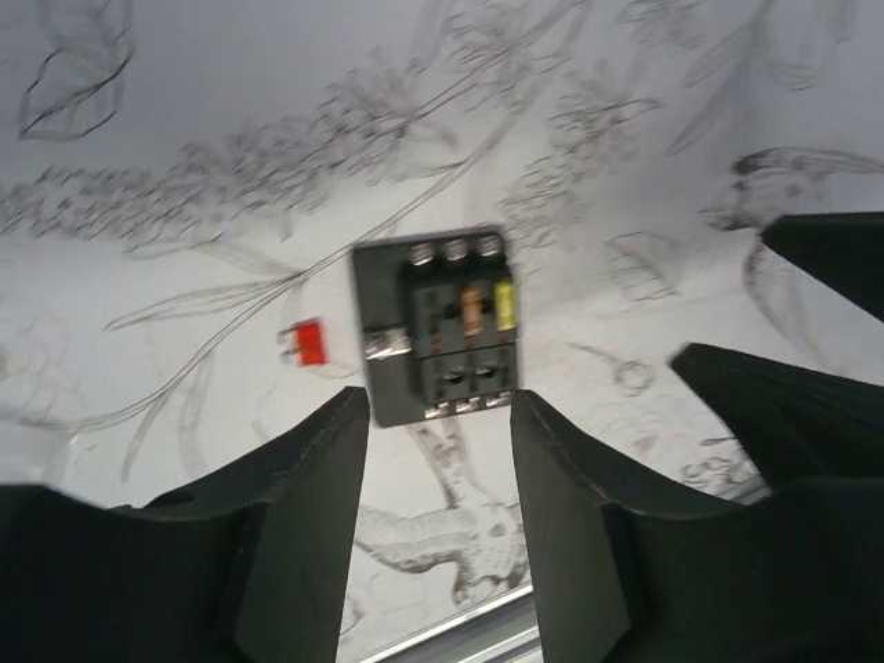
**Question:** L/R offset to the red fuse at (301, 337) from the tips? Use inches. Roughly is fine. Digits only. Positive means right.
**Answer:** -2

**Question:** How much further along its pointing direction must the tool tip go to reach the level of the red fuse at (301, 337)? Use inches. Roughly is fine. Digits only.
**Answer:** 3

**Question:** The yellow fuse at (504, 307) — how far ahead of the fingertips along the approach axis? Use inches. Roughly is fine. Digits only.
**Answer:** 3

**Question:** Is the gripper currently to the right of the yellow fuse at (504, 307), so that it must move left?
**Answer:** No

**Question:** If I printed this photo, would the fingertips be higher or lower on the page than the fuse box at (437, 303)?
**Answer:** Lower

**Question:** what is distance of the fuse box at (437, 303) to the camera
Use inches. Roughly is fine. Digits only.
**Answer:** 9

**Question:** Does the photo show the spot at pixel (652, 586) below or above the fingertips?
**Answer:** Below

